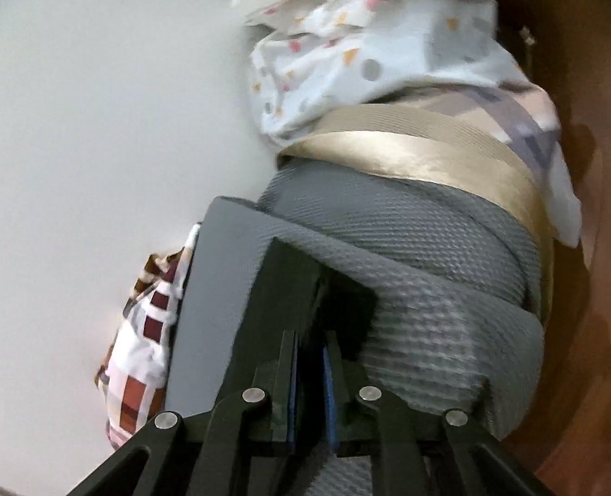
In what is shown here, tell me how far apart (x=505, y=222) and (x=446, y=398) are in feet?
0.485

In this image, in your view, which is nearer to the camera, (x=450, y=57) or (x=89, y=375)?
(x=450, y=57)

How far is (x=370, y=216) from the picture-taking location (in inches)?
10.01

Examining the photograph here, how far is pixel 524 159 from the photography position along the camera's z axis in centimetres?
18.5

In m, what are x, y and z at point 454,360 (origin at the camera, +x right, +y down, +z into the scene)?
(0.056, 0.041, 0.090)

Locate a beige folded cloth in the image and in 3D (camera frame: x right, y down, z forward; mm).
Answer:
(400,151), at (82, -84, 228)

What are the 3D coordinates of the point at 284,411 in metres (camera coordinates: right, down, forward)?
(-0.006, 0.047, 0.072)

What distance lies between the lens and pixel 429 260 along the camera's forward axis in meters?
0.198

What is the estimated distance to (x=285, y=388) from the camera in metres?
0.082

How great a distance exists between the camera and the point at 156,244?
631 mm

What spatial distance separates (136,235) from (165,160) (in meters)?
0.193

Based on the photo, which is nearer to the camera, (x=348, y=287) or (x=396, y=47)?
(x=348, y=287)

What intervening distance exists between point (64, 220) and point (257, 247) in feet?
1.951

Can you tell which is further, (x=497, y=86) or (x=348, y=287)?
(x=497, y=86)

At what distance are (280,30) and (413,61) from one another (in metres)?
0.341

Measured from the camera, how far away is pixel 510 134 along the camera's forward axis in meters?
0.192

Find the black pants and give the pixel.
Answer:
(307, 284)

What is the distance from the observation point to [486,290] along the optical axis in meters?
0.167

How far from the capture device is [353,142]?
0.861 feet
